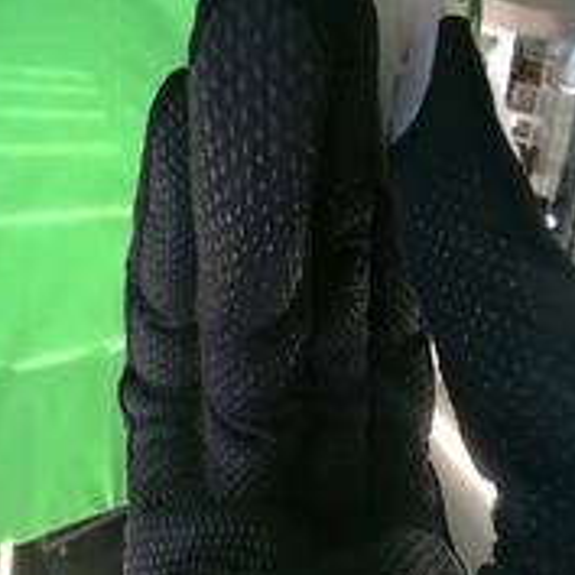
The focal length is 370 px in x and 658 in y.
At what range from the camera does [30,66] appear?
2.915 ft

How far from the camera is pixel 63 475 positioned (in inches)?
45.98

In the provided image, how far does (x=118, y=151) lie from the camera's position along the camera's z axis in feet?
3.35

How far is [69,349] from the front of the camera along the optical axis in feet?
3.57

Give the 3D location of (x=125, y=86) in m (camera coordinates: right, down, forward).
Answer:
(-0.445, -0.310, 0.987)

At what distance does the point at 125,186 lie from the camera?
105.1cm

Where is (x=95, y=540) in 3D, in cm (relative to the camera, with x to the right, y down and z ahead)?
(-117.6, 87.4, 222.0)

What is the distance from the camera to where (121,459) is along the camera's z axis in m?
1.25

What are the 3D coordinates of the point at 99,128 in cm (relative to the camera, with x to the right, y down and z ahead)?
(-51.5, -24.5, 98.3)

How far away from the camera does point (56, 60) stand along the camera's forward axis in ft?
2.98

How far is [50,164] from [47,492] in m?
0.60

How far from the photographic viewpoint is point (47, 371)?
1073mm

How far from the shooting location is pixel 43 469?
113.4 cm

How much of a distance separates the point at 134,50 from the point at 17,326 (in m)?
0.55

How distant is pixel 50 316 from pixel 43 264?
0.302ft

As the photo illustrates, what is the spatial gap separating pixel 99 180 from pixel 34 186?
15.7 cm

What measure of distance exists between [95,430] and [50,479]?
0.16m

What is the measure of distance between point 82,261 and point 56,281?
0.07 metres
